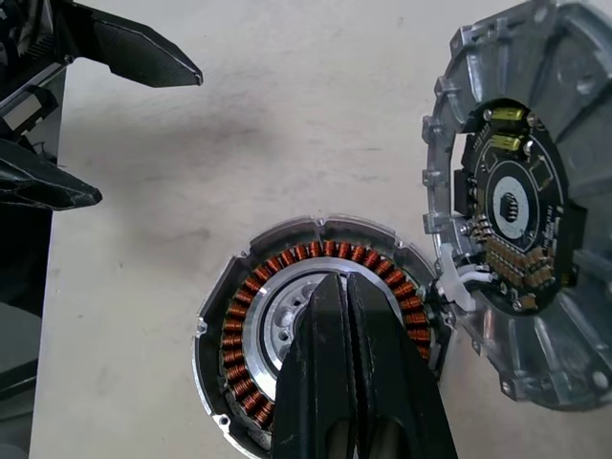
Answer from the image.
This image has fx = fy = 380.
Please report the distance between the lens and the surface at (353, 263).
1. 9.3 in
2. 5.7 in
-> 2. 5.7 in
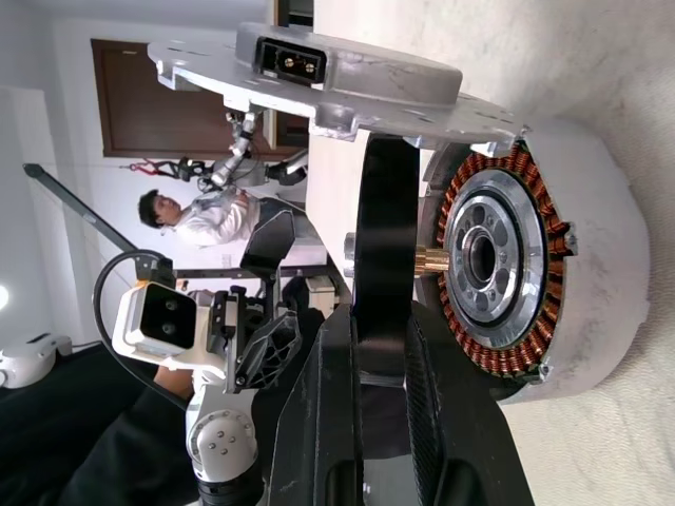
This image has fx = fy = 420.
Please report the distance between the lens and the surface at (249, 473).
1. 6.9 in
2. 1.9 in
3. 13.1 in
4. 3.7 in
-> 3. 13.1 in
